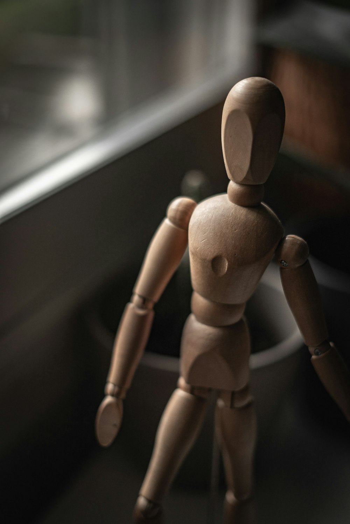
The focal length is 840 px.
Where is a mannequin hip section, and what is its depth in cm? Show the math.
Position in the image: (215, 355)
Edges: (182, 337), (249, 372)
Span in the image = sqrt((249 - 182)^2 + (372 - 337)^2) = 76 px
Real span: about 3.9 cm
Distance = focal length * real span / span in the image = 840 * 3.9 / 76 = 43.1 cm
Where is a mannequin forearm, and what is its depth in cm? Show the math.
Position in the image: (129, 346)
Edges: (114, 395), (139, 298)
Span in the image = sqrt((139 - 114)^2 + (395 - 298)^2) = 100 px
Real span: about 5.3 cm
Distance = focal length * real span / span in the image = 840 * 5.3 / 100 = 44.5 cm
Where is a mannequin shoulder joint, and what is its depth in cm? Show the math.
Position in the image: (292, 252)
Edges: (282, 267), (300, 238)
Span in the image = sqrt((300 - 282)^2 + (267 - 238)^2) = 34 px
Real span: about 1.7 cm
Distance = focal length * real span / span in the image = 840 * 1.7 / 34 = 42.0 cm
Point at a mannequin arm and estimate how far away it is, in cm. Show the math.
Position in the image: (142, 313)
Edges: (100, 443), (182, 197)
Span in the image = sqrt((182 - 100)^2 + (443 - 197)^2) = 259 px
Real span: about 13.5 cm
Distance = focal length * real span / span in the image = 840 * 13.5 / 259 = 43.8 cm
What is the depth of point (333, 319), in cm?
61.1
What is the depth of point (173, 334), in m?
0.589
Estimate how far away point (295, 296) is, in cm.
41.1
